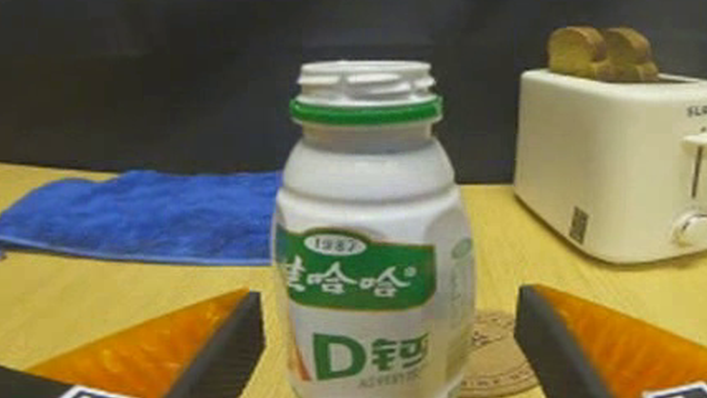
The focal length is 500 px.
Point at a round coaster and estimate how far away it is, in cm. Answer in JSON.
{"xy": [498, 369], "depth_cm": 20.5}
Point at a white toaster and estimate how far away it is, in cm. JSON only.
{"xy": [630, 146], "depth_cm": 29.0}
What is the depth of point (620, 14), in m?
0.471
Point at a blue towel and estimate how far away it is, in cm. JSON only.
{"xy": [146, 215], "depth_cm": 37.6}
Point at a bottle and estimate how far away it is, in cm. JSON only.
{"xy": [374, 228], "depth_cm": 12.7}
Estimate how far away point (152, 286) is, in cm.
29.4
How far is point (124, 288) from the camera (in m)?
0.288
